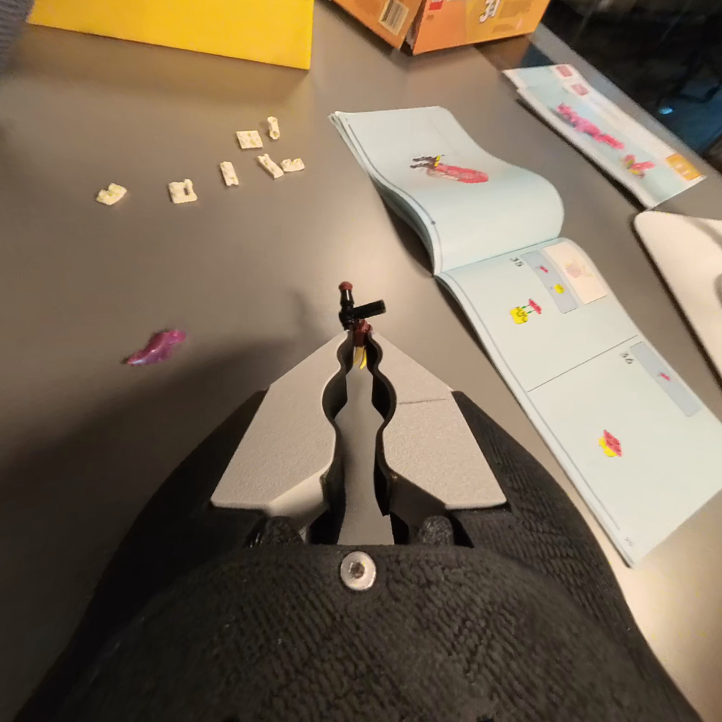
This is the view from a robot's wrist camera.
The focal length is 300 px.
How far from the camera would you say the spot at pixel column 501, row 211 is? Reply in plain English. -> About 22.6 cm from the camera.
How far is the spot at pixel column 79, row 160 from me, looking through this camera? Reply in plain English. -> Roughly 20.5 cm.
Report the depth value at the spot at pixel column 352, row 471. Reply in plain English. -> That's 15.0 cm.
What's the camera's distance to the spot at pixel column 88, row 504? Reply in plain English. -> 12.7 cm, roughly.
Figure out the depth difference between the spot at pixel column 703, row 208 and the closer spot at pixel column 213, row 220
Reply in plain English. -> Roughly 11.2 cm farther from the camera.
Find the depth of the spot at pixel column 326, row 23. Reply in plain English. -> That's 35.2 cm.
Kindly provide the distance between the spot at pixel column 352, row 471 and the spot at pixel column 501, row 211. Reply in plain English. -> It's about 21.3 cm.
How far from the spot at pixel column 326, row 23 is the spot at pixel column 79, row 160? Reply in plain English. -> They're about 33.2 cm apart.
